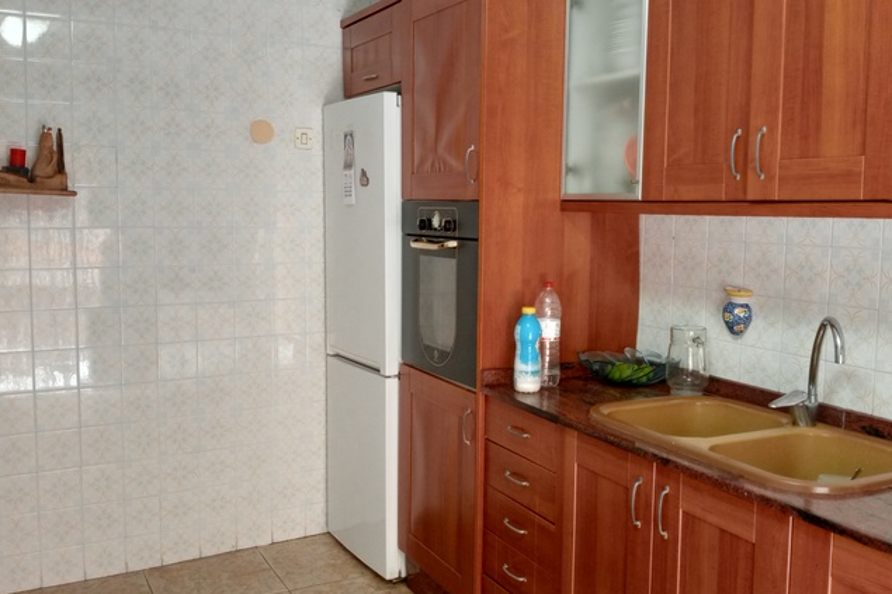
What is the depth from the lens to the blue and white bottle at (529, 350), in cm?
269.4
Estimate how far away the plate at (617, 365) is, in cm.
287.5
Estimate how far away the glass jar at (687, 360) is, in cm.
266.5
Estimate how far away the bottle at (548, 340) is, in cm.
277.1
